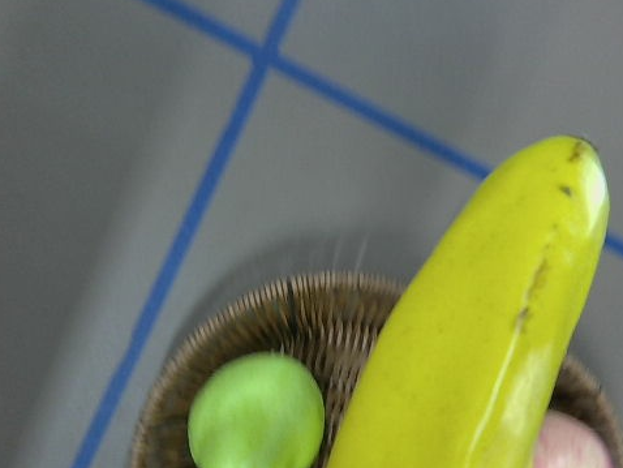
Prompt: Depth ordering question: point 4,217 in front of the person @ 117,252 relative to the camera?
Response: Person not visible.

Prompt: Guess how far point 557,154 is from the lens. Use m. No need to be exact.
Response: 0.15

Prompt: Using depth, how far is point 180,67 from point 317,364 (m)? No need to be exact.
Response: 0.19

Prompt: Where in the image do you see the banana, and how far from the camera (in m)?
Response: 471,360, 0.13 m

